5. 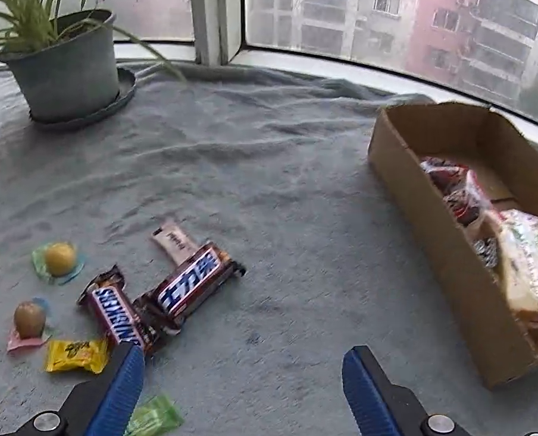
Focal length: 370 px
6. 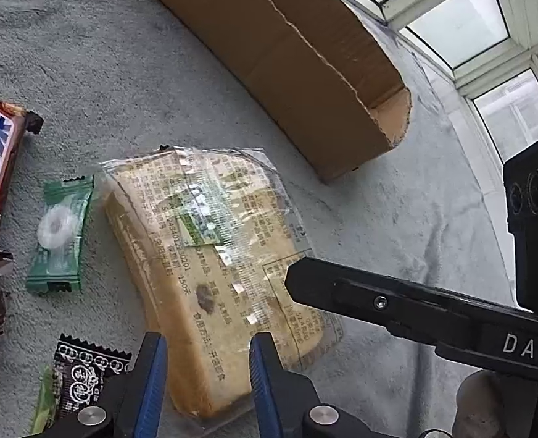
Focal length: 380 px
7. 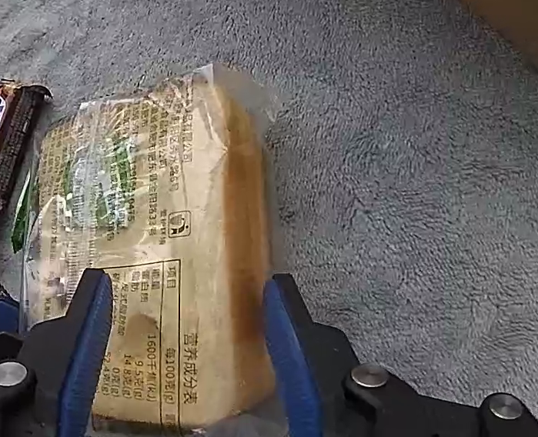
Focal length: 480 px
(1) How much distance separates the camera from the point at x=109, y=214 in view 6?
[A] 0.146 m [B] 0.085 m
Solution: [A]
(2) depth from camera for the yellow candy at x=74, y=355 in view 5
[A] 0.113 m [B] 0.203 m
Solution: [B]
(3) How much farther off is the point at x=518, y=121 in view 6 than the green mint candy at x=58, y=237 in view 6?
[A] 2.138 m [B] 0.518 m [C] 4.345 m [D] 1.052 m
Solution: [D]
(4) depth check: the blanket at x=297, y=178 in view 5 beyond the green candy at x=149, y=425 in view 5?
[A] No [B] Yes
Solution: [B]
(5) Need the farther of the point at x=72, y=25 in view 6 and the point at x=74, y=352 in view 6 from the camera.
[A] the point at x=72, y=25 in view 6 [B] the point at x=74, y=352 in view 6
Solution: [A]
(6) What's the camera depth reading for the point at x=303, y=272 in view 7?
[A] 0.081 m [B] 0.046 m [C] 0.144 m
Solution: [C]
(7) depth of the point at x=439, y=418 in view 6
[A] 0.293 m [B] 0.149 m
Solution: [A]
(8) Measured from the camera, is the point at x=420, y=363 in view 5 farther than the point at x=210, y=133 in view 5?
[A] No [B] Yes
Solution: [A]
